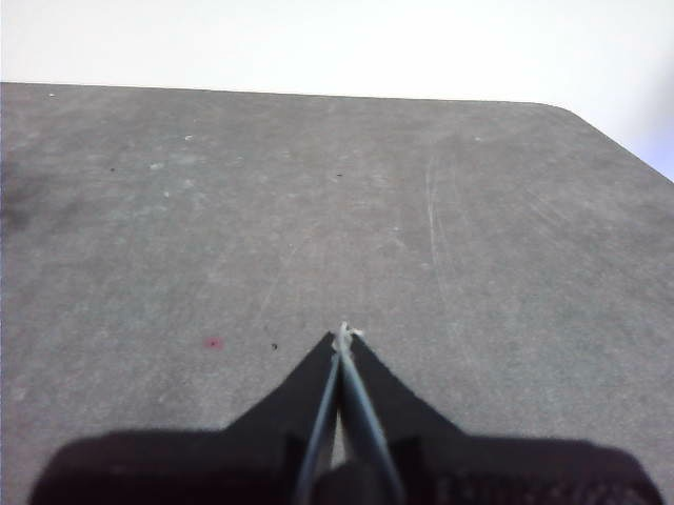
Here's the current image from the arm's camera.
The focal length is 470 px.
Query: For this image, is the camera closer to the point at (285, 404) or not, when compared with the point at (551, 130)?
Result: Yep
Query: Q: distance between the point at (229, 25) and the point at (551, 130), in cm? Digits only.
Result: 47.3
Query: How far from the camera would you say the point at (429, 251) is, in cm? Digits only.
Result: 38.6
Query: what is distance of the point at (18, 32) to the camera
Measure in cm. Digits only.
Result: 65.1
